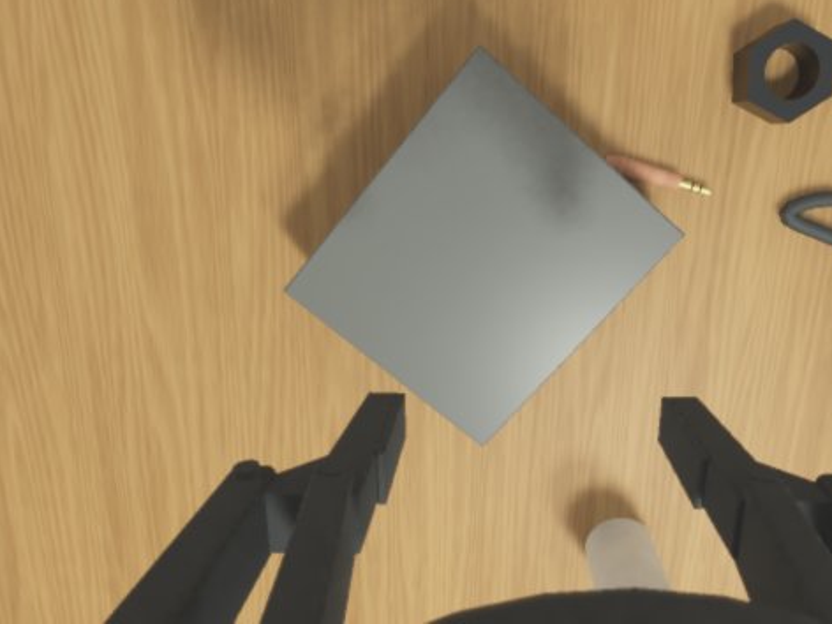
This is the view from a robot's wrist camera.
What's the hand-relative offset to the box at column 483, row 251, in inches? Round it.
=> 1 to the left, 1 up, 3 forward
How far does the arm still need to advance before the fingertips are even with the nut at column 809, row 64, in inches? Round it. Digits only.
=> 5
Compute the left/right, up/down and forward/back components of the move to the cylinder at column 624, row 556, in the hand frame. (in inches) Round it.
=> 2 to the right, 4 down, 4 forward
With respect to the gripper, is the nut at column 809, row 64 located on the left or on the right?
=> right
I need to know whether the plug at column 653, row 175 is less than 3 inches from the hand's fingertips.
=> No
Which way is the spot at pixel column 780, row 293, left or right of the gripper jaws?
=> right
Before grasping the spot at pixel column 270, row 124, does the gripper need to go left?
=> Yes
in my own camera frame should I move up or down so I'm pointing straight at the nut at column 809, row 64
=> up
